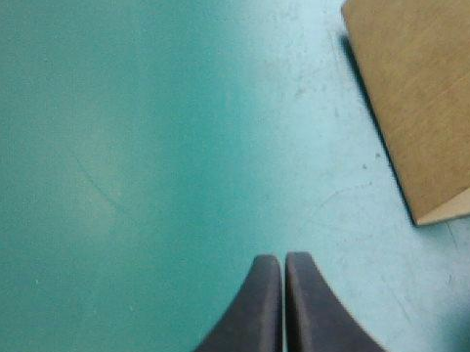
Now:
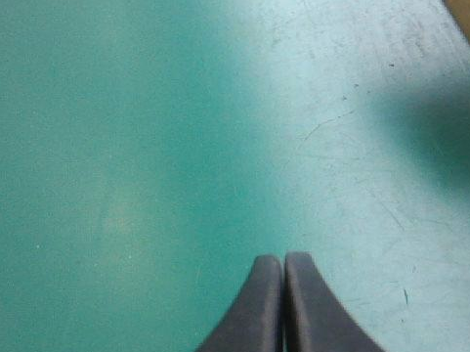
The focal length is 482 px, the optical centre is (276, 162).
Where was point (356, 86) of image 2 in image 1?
[377, 156]
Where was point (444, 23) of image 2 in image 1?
out of view
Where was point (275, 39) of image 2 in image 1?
[299, 88]
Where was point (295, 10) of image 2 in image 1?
[323, 59]
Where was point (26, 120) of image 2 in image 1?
[36, 140]
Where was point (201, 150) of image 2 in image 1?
[214, 201]
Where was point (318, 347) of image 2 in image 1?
on the gripper
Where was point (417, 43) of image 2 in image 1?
hidden
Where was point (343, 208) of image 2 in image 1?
[352, 290]
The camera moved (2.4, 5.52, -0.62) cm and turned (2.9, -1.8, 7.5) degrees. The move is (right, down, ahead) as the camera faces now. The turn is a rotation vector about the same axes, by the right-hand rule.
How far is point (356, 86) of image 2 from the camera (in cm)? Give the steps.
Match in image 1: (377, 156)
Lens distortion: small
Without the rotation = (377, 156) rotated by (-2.9, 1.8, -7.5) degrees = (393, 166)
Parallax in y = 166 - 86 = 80 px
Pixels from centre = 166 - 162 = 4 px
Depth = (focal length * move down - pixels from centre * move ahead) / parallax = (482 * 5.52 - 4 * (-0.62)) / 80 = (2660.64 - (-2.48)) / 80 = 2663.12 / 80 = 33.3 cm
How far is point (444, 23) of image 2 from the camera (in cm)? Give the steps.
Match in image 1: out of view, so can't triangulate
Depth ~ 35.6 cm
